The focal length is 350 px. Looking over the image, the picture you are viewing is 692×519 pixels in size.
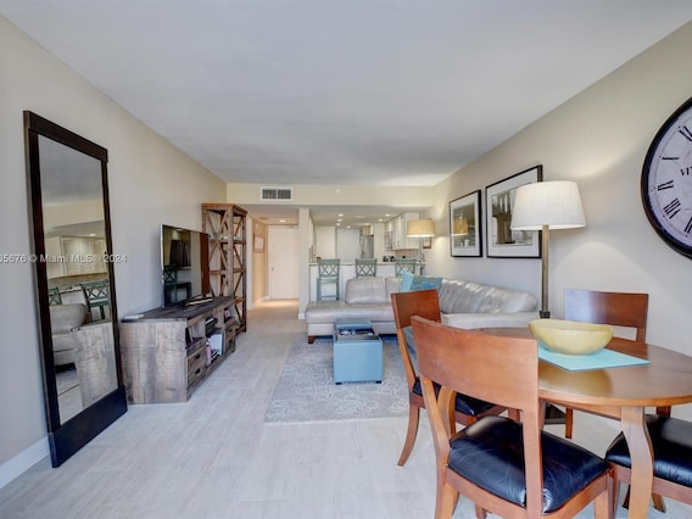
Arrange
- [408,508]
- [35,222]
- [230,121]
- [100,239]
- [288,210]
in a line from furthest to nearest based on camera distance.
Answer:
[288,210], [230,121], [100,239], [35,222], [408,508]

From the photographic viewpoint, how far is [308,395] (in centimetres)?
290

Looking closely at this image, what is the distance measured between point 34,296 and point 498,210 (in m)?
3.88

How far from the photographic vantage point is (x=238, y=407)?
2.72m

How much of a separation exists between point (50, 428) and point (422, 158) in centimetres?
414

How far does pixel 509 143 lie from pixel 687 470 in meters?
3.17

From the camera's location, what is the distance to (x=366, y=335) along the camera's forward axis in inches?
133

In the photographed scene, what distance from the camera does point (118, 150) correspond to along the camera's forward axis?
9.45ft

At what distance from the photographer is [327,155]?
4189mm

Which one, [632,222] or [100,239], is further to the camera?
[100,239]

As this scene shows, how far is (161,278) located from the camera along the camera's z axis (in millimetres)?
3466

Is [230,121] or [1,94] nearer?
[1,94]

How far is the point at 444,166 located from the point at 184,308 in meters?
3.60

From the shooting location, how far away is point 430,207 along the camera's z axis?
20.1 feet

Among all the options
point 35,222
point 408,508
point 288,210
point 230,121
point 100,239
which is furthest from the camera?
point 288,210

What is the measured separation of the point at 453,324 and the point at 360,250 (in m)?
8.50

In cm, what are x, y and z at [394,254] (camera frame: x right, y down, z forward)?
(125, -14, 889)

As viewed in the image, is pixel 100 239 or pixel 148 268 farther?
pixel 148 268

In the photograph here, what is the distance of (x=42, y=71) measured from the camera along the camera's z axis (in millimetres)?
2129

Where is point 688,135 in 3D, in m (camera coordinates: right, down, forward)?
(1.80, -0.65, 1.75)

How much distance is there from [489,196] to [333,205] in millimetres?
2837

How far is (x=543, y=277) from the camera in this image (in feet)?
8.14

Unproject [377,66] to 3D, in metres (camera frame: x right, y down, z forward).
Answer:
(0.20, -1.23, 2.23)
